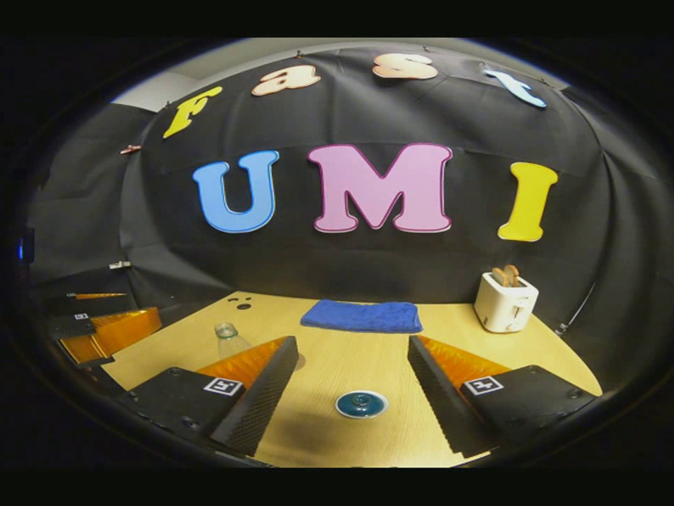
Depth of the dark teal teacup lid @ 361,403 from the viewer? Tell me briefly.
Its depth is about 13.1 inches.
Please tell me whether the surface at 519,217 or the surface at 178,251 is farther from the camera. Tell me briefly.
The farther one is the surface at 178,251.
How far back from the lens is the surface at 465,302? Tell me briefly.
Approximately 27.5 inches.
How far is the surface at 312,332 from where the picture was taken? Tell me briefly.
Approximately 25.3 inches.
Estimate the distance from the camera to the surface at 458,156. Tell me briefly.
That's 21.6 inches.
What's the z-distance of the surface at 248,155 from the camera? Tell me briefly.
About 27.3 inches from the camera.
